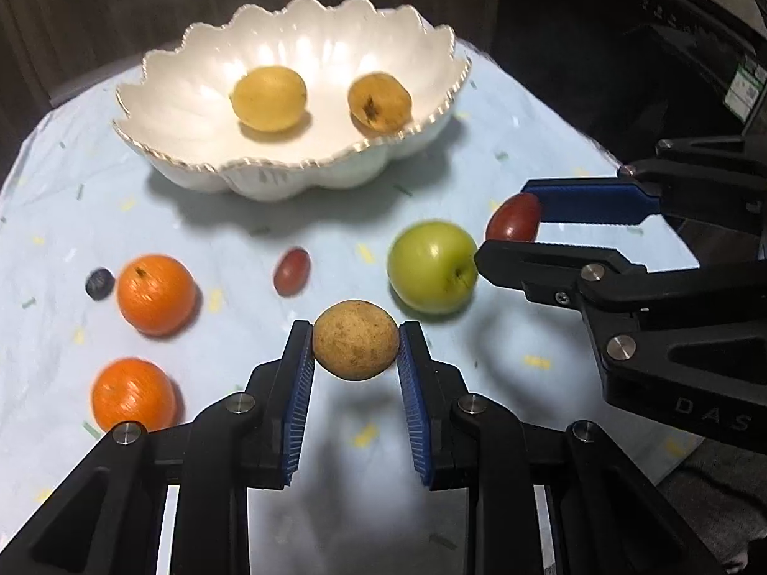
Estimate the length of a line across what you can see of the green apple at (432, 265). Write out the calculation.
Actual size ≈ 4.6 cm
Edges: (432, 220), (432, 314)
Size in pixels = 314 − 220 = 94 px
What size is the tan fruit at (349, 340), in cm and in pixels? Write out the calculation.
Actual size ≈ 2.5 cm
Edges: (312, 340), (398, 340)
Size in pixels = 398 − 312 = 86 px
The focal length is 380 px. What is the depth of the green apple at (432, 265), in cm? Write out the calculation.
Depth = focal length × actual size / size in pixels = 380 × 4.6 / 94 = 18.6 cm
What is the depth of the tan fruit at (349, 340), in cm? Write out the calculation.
Depth = focal length × actual size / size in pixels = 380 × 2.5 / 86 = 11.0 cm
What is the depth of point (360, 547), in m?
0.125
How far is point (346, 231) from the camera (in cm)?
24.0
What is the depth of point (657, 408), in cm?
5.4
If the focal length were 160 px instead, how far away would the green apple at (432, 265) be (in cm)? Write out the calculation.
Depth = focal length × actual size / size in pixels = 160 × 4.6 / 94 = 7.8 cm
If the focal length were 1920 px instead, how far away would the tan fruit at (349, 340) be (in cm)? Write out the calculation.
Depth = focal length × actual size / size in pixels = 1920 × 2.5 / 86 = 55.8 cm
